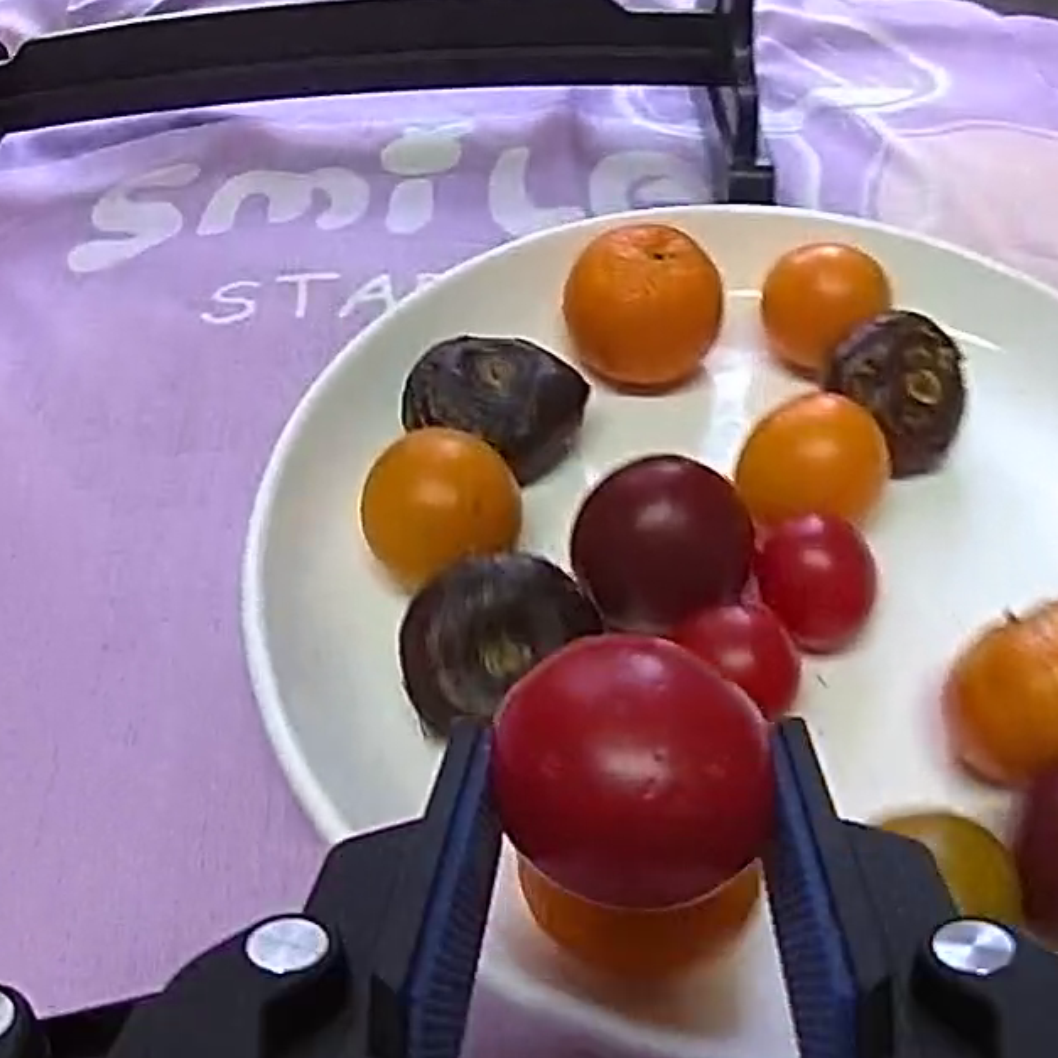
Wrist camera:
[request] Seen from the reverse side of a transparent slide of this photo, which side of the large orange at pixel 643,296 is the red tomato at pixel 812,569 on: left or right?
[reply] left
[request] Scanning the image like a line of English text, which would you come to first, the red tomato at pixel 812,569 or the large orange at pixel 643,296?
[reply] the large orange
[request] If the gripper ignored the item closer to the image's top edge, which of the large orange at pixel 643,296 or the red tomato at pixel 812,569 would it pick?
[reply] the red tomato
